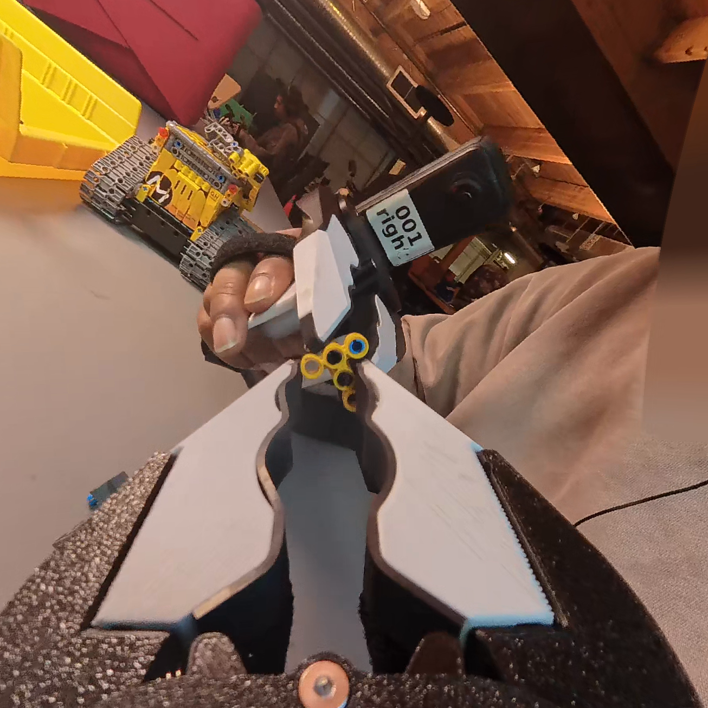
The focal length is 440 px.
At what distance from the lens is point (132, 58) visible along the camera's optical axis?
0.862 metres

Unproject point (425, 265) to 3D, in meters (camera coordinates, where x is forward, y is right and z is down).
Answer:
(4.399, 0.675, -0.791)

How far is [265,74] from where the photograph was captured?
5081mm

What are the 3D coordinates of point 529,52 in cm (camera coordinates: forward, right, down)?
(383.2, 135.8, -227.9)

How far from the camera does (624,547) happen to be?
7.91 inches

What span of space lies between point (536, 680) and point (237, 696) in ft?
0.125

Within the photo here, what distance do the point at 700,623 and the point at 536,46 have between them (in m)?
4.542

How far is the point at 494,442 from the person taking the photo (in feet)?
0.985

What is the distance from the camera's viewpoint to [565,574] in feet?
0.220

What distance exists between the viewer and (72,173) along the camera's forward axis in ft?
1.530

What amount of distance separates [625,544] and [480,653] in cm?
18.8

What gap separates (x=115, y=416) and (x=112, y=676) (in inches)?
8.38

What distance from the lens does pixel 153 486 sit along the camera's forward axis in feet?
0.269

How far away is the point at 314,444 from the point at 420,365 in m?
0.138

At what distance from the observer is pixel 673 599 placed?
0.177 meters

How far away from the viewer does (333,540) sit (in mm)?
275

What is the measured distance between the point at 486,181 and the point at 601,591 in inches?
8.87

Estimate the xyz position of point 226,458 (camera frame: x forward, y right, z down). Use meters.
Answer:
(0.091, -0.028, 0.023)
